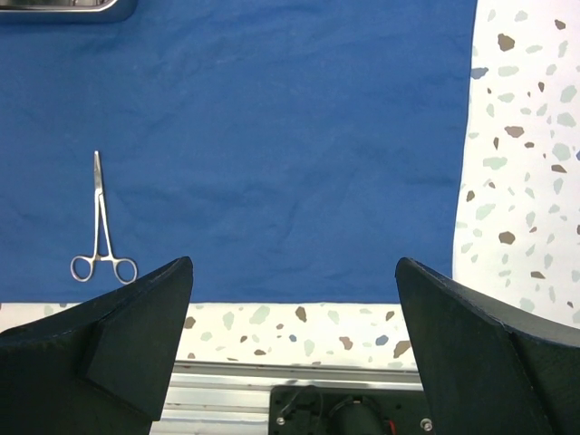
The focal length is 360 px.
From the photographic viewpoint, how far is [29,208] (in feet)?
1.200

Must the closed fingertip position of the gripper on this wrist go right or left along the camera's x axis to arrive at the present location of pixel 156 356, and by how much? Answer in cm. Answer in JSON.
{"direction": "left", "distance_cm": 4.3}

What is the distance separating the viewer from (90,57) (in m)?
0.343

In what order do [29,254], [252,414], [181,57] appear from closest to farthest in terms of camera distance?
[181,57], [29,254], [252,414]

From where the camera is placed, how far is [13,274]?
0.377 m

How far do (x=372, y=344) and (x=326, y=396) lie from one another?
81mm

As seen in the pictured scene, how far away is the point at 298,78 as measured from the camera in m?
0.351

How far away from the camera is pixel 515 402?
0.228 ft

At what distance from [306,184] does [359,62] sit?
0.130m

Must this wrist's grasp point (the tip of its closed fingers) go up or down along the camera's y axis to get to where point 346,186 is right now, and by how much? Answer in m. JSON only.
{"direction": "up", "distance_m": 0.056}

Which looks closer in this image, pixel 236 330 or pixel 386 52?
pixel 386 52

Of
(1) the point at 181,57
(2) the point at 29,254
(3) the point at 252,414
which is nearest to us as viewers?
(1) the point at 181,57

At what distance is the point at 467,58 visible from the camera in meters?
0.354

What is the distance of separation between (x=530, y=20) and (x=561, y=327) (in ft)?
1.302

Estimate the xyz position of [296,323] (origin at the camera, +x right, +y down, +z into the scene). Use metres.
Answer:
(-0.001, 0.114, 0.404)

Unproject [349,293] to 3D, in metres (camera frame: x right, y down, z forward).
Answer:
(0.057, 0.077, 0.394)

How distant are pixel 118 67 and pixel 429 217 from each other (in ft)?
1.151

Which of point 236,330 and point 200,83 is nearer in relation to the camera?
point 200,83

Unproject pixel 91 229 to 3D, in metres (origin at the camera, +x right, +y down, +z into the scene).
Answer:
(-0.217, 0.007, 0.372)

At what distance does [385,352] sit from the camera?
41.4cm

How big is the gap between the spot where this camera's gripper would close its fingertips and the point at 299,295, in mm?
253

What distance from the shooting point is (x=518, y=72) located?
1.182 feet

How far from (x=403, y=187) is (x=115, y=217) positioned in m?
0.303

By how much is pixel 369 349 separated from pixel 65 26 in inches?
18.09

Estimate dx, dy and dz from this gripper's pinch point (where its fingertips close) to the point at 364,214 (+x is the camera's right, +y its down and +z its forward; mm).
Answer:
(73, -27, 228)

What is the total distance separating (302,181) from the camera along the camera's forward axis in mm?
368

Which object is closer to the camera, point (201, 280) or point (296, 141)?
point (296, 141)
